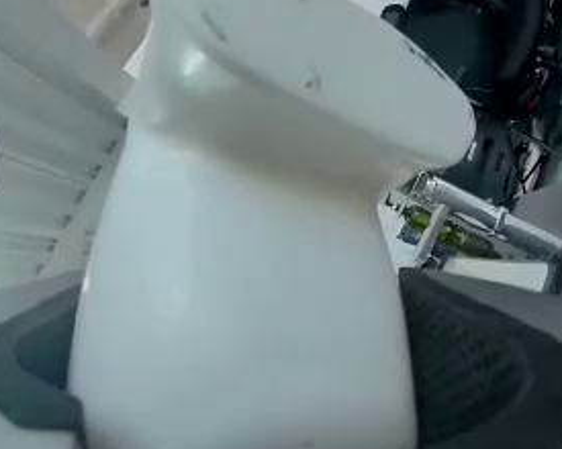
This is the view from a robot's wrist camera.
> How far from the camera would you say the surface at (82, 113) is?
Estimated at 181 centimetres.
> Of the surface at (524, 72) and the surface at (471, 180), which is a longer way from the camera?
The surface at (471, 180) is further.
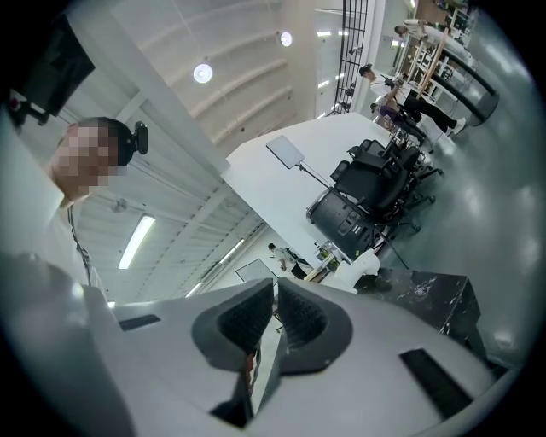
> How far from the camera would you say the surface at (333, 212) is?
Estimated at 159 centimetres.
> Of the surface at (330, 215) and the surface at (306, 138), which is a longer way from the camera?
The surface at (306, 138) is further.
